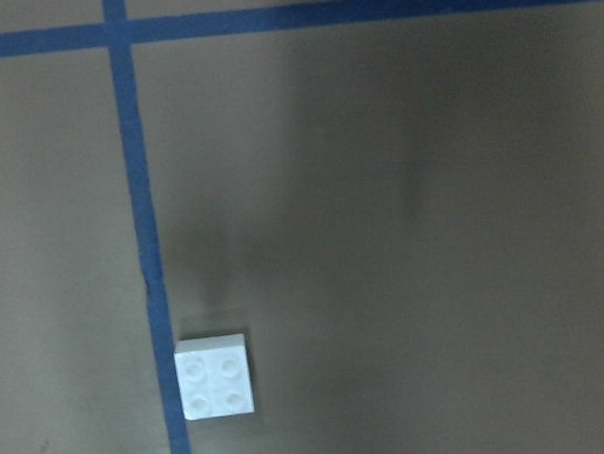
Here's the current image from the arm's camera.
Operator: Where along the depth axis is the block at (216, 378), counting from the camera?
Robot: about 24.4 cm
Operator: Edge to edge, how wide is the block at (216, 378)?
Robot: about 3.2 cm
